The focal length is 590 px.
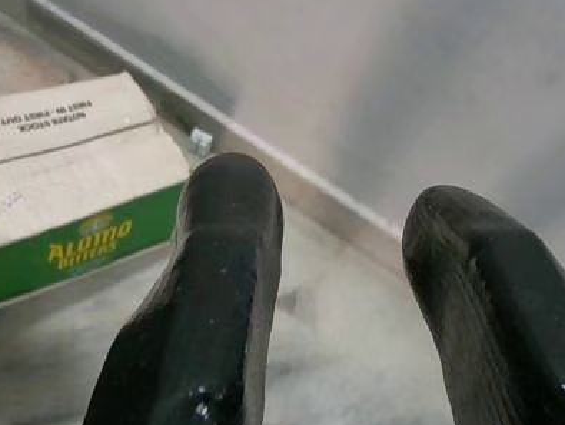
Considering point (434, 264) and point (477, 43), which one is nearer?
point (434, 264)

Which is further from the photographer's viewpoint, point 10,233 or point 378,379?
point 378,379

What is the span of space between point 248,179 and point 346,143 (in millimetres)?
759

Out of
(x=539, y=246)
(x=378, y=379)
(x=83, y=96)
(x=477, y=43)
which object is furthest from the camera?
(x=378, y=379)

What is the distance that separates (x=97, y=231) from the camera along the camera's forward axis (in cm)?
72.1

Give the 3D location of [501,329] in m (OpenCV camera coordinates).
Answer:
(0.024, 0.013, 0.063)

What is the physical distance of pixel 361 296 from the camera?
92.1 centimetres

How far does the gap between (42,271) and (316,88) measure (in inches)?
16.67

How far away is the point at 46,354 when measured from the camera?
0.774 metres

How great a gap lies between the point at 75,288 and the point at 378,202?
17.71 inches

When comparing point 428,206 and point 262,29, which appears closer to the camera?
point 428,206

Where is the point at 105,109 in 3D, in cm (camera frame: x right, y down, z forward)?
(-22.8, -13.3, 75.1)

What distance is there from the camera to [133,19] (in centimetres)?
86.5

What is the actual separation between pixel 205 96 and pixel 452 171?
394mm

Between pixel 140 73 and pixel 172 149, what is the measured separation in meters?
0.237

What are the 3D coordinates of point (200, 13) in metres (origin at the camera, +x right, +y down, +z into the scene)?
(-0.114, -0.278, 0.800)

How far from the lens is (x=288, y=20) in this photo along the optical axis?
743mm

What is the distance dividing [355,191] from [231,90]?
9.58 inches

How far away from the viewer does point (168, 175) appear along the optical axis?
735 mm

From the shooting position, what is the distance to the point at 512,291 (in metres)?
0.064

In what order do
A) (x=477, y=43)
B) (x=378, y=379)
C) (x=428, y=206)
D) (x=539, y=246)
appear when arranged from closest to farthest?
1. (x=539, y=246)
2. (x=428, y=206)
3. (x=477, y=43)
4. (x=378, y=379)

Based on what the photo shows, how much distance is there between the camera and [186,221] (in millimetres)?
79

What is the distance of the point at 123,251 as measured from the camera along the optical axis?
806mm
